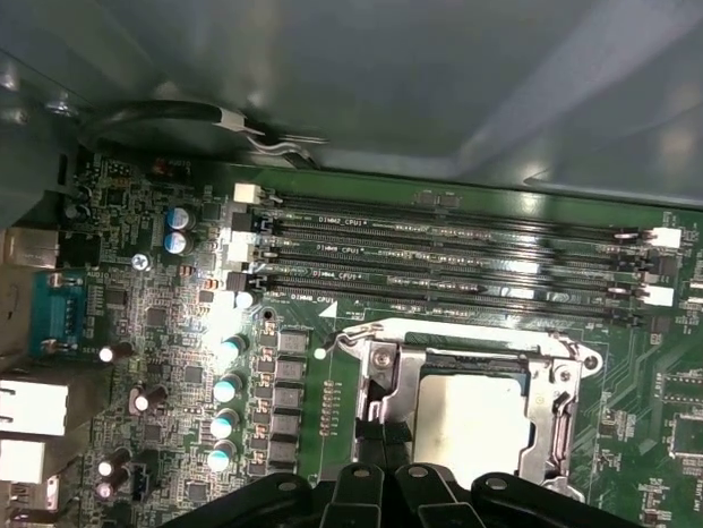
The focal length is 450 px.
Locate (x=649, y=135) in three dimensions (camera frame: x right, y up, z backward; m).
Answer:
(0.068, 0.029, -0.101)

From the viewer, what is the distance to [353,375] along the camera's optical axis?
17.5 cm

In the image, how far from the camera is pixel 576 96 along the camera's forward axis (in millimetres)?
86

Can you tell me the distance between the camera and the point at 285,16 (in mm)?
76

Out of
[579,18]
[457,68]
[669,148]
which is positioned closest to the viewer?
[579,18]

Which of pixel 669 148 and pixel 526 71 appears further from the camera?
pixel 669 148

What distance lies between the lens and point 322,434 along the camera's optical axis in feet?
0.576

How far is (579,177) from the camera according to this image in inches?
5.85

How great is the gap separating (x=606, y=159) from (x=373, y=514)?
0.360 ft

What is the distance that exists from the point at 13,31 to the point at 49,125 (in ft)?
0.139

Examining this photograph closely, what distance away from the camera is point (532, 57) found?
0.257 feet

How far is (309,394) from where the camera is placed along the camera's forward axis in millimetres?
175

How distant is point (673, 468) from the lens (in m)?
0.177

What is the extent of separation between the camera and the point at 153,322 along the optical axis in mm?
173

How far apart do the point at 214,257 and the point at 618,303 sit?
15.5 centimetres

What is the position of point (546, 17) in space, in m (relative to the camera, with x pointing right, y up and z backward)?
(0.029, 0.037, -0.067)

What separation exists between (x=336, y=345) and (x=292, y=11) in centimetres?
12.4

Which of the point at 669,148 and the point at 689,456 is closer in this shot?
the point at 669,148

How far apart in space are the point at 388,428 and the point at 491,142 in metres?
0.101

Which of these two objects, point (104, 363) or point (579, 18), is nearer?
point (579, 18)

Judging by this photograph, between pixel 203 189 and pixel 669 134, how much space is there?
0.148 meters

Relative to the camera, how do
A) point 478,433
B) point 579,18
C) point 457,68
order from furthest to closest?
point 478,433 > point 457,68 > point 579,18

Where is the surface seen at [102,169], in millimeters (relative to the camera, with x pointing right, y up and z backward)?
(-96, 37, -173)
